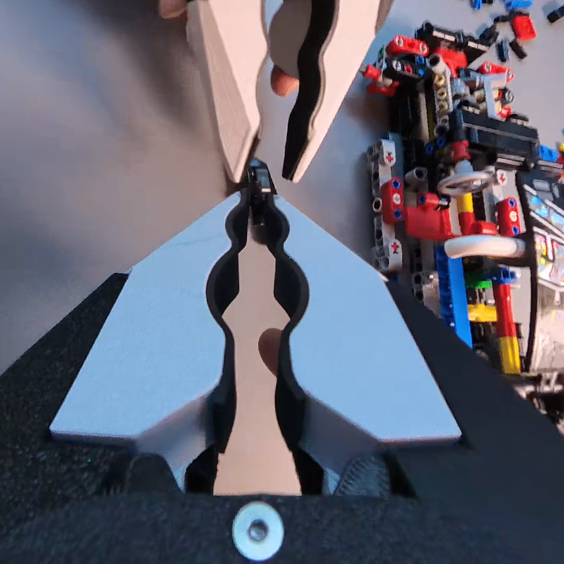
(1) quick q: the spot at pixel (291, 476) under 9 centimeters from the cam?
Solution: No
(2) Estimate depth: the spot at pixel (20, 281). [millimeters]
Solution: About 163 millimeters
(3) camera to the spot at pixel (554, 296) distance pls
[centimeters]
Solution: About 17.9 centimeters
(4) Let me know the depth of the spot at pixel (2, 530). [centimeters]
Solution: About 5.5 centimeters
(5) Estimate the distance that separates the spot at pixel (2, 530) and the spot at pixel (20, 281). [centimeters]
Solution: About 13.2 centimeters
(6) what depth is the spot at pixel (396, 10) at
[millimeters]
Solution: About 261 millimeters
